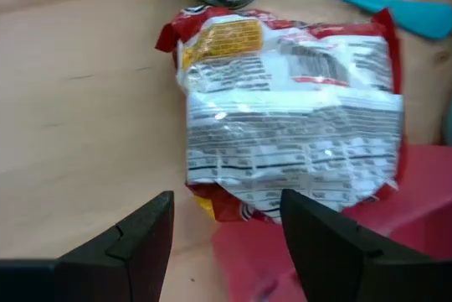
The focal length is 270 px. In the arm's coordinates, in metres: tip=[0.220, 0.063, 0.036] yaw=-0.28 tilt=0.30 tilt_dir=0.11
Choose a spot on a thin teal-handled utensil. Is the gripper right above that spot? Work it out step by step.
Thin teal-handled utensil: pixel (428, 18)
Going straight down, the gripper lands at: (226, 197)
Error right in the picture ≈ 0.153 m
Error up in the picture ≈ 0.088 m
Picture right, in the arm's axes = (cos(yaw), sin(yaw)) = (cos(-0.28), sin(-0.28)) = (0.961, -0.276)
Picture up, in the arm's axes = (-sin(yaw), cos(yaw)) = (0.276, 0.961)
Move = error right × picture right + error up × picture up = 0.153 × (0.961, -0.276) + 0.088 × (0.276, 0.961) = (0.171, 0.042) m
Target = tip + move = (0.220, 0.063) + (0.171, 0.042) = (0.391, 0.105) m
Distance to move = √(0.171² + 0.042²) = 0.176 m
Lined up (within 0.02 m)? 0.176 ≥ 0.02, so no
